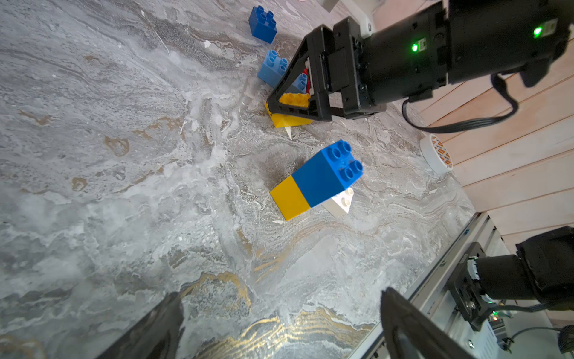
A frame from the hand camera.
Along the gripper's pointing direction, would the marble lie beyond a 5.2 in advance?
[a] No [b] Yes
[a] No
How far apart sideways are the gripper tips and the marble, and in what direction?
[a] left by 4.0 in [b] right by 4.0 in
[a] left by 4.0 in
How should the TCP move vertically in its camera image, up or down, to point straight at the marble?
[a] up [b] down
[a] up
